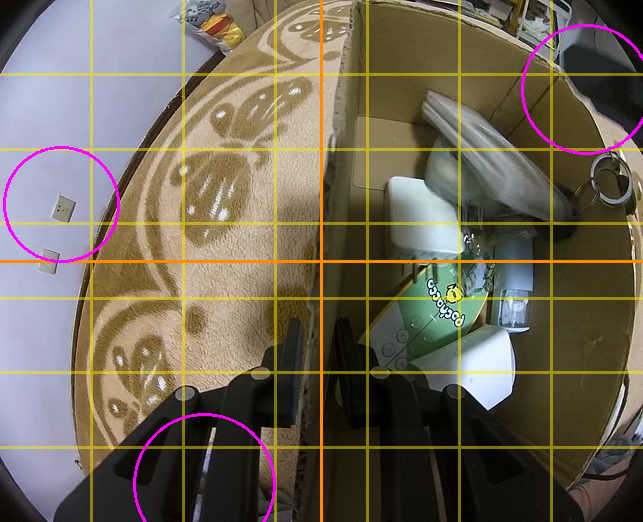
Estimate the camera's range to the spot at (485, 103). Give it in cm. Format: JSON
{"answer_cm": 12.6}
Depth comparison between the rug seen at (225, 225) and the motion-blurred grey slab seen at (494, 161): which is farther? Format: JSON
{"answer": "rug"}
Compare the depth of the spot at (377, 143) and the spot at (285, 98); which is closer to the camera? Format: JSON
{"answer": "spot at (377, 143)"}
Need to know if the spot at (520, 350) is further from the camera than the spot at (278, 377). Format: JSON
{"answer": true}
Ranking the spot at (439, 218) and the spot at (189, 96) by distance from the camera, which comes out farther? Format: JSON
{"answer": "spot at (189, 96)"}
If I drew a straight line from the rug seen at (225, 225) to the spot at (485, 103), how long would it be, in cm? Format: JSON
{"answer_cm": 23.1}
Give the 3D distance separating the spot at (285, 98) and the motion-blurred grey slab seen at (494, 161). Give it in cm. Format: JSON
{"answer_cm": 20.4}
